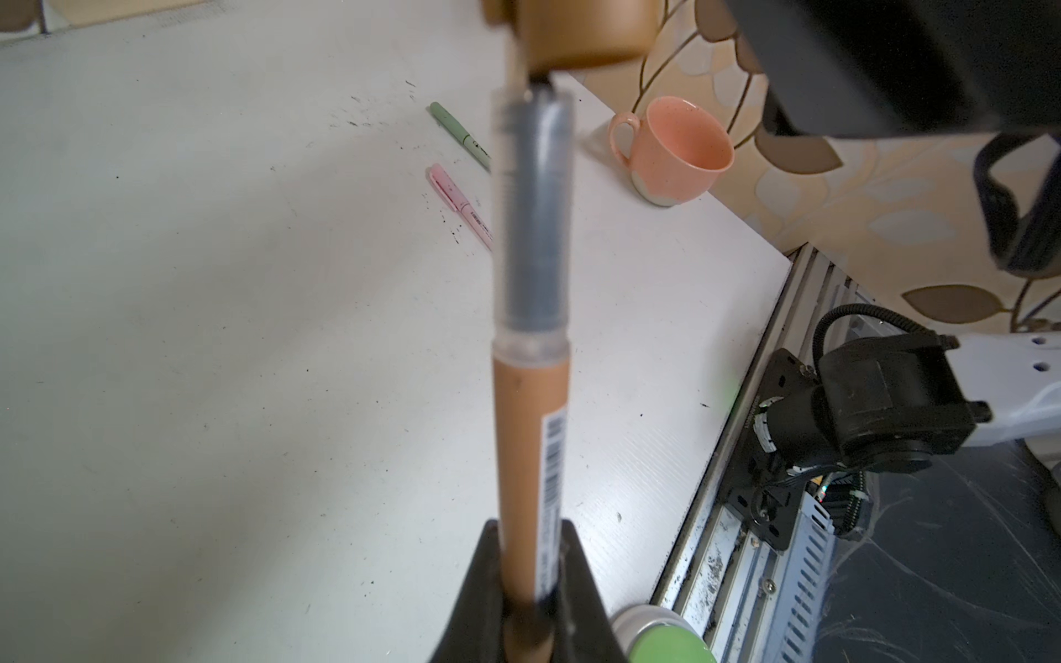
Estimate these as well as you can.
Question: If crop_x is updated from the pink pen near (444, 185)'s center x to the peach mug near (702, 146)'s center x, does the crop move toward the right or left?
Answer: right

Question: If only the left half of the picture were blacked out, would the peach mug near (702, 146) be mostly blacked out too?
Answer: no

